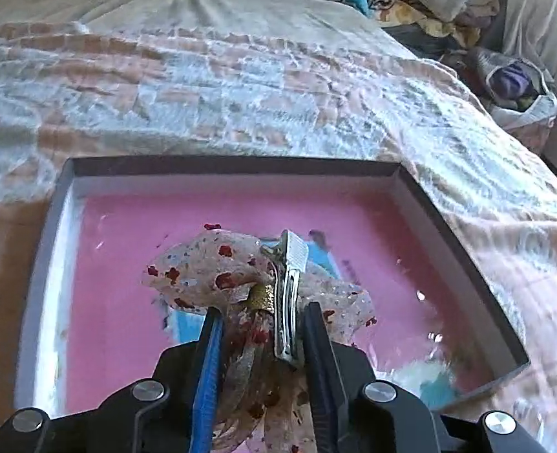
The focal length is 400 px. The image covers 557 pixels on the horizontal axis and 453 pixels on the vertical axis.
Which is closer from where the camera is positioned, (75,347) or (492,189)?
(75,347)

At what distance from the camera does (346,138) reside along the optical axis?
459mm

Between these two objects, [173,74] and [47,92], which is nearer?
[47,92]

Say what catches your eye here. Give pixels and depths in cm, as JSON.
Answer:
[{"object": "silver metal clasp", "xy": [292, 294], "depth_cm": 12.1}, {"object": "pink floor", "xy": [391, 256], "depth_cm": 32.5}, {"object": "floral fabric bow", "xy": [198, 275], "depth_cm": 12.3}]

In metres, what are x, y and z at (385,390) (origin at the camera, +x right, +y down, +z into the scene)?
(0.022, 0.033, 0.074)

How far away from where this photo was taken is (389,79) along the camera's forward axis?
2.141ft

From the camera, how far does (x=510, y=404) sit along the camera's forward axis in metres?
0.241

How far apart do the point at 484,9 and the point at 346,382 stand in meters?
1.945

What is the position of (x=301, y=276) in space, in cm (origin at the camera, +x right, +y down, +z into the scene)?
(0.7, 1.6, 12.9)

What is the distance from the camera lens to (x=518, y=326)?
29.1 cm

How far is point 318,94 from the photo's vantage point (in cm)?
53.3

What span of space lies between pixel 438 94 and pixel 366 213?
428 mm

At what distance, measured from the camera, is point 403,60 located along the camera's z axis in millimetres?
693

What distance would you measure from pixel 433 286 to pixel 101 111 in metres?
0.376

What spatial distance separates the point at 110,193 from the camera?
0.304 metres

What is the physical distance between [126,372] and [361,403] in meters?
0.178

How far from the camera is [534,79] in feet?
4.331

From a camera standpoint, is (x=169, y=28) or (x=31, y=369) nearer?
(x=31, y=369)
